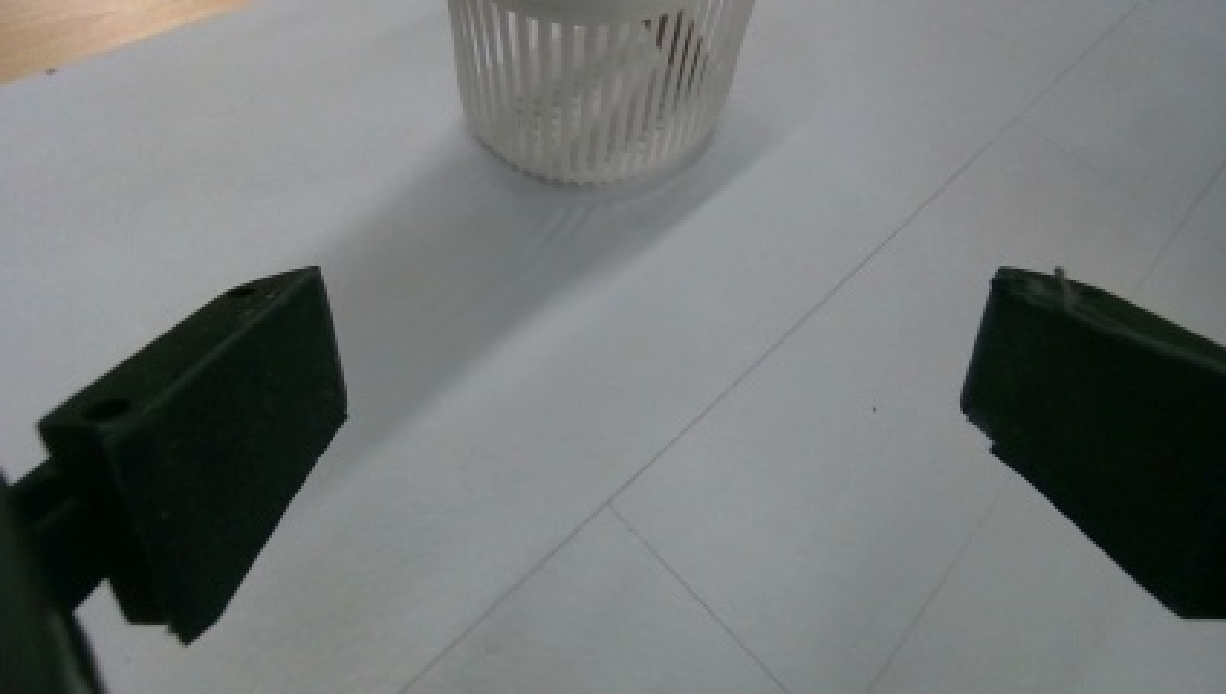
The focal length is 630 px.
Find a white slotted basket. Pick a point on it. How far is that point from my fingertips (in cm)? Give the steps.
Where the fingertips would meet: pixel (641, 320), depth ≈ 10.8 cm
White slotted basket: pixel (594, 76), depth ≈ 21.7 cm
Ahead = object depth − fingertip depth = 21.7 − 10.8 = 10.9 cm
Right of the fingertips ≈ -1.1 cm
Down from the fingertips ≈ -8.9 cm
Distance = √(ahead² + right² + down²) = √(10.9² + (-1.1)² + (-8.9)²) = 14.1 cm
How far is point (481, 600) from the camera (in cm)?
18.4
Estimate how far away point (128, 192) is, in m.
0.243
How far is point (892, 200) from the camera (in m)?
0.289
